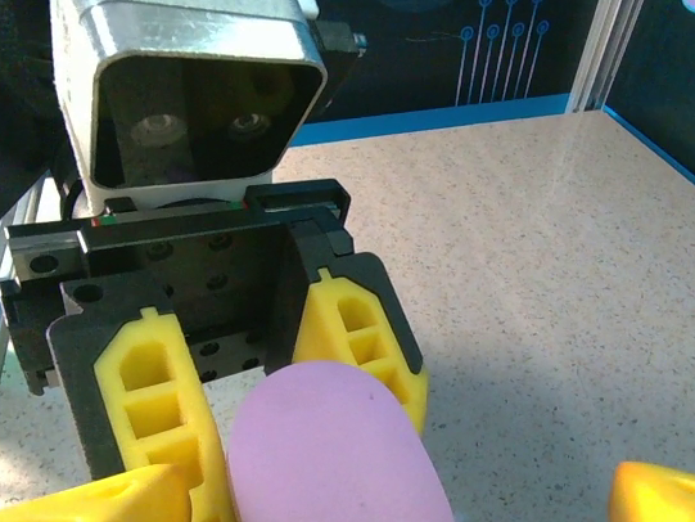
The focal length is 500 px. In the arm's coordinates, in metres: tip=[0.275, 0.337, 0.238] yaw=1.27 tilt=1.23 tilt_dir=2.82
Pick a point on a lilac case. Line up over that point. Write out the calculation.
Lilac case: at (344, 491)
Spot straight below the gripper: (396, 503)
Gap right in the image: about -0.010 m
Gap up in the image: about 0.001 m
Image right, in the arm's axes = (cos(yaw), sin(yaw)) = (cos(1.27), sin(1.27)) = (0.296, 0.955)
Image up, in the arm's axes = (-sin(yaw), cos(yaw)) = (-0.955, 0.296)
Move = gap right * image right + gap up * image up = -0.010 * (0.296, 0.955) + 0.001 * (-0.955, 0.296) = (-0.004, -0.009) m
Target = tip + move = (0.275, 0.337) + (-0.004, -0.009) = (0.271, 0.328) m
Length of the move = sqrt((-0.004)^2 + (-0.009)^2) = 0.010 m
Lined up before moving (within 0.02 m)? 0.010 < 0.02, so yes
